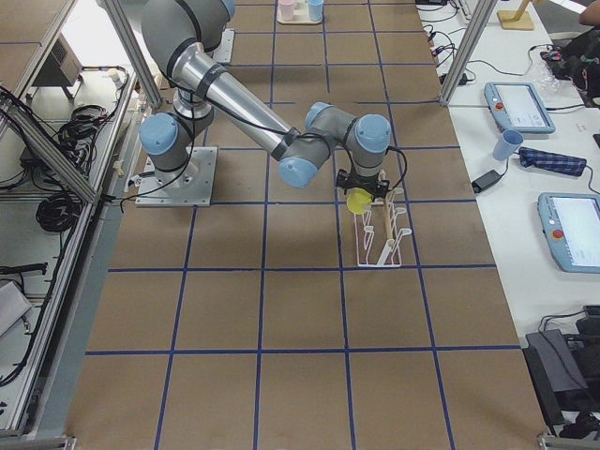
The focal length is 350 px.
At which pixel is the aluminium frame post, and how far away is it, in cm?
(480, 25), 111.3 cm
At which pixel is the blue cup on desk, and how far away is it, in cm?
(508, 142), 129.4 cm
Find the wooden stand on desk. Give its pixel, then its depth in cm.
(518, 20), 179.4 cm
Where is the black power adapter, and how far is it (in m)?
(489, 177), 1.296 m
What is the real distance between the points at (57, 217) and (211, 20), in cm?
169.8
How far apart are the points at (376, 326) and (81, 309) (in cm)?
161.4
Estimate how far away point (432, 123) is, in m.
1.355
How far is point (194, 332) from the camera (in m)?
0.973
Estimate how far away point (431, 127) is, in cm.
134.7
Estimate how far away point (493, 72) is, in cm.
162.4
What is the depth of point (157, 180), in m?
1.195
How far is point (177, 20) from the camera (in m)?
0.674
